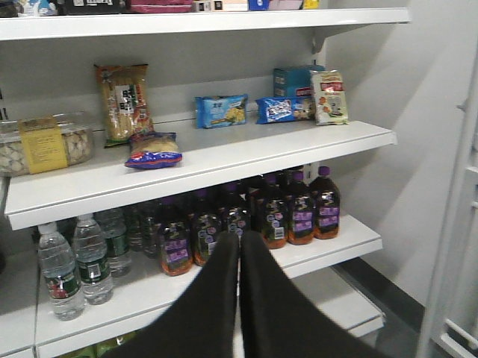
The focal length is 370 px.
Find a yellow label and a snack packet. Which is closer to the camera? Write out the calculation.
Yellow label: pixel (40, 133), depth ≈ 73.7 cm
Snack packet: pixel (122, 82), depth ≈ 91.3 cm
Comparison: 73.7 < 91.3
Closer: yellow label
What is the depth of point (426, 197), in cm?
111.3
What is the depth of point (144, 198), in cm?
70.3
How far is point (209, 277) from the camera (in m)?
0.088
